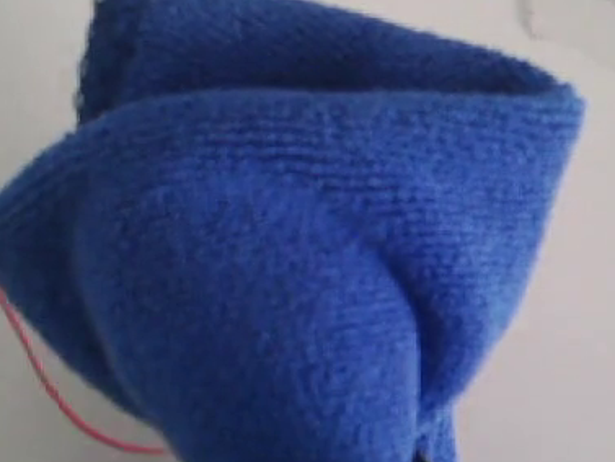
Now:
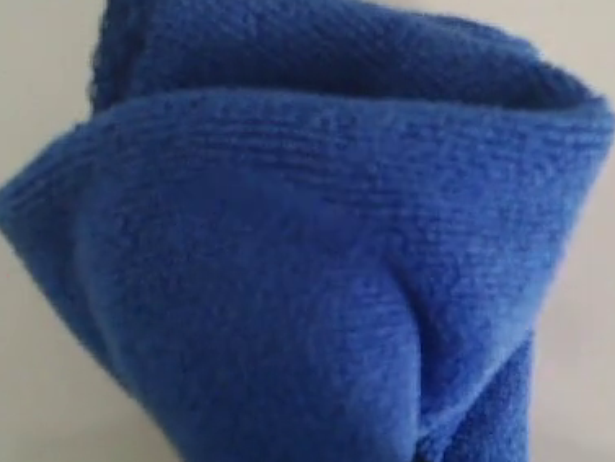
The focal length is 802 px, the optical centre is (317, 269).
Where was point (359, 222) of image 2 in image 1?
moved
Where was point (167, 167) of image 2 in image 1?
moved
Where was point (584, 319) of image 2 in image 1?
hidden
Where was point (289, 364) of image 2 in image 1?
moved
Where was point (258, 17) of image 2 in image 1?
moved
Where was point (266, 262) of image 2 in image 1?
moved
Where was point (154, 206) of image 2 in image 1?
moved
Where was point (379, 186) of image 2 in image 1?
moved
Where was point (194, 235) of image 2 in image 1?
moved
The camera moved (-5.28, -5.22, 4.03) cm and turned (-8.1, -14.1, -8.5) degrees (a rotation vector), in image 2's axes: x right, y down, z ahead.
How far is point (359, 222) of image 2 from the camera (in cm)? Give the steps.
In image 1: it moved, so can't triangulate
Depth ≈ 9.1 cm
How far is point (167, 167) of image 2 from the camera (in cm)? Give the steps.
In image 1: it moved, so can't triangulate
Depth ≈ 8.9 cm
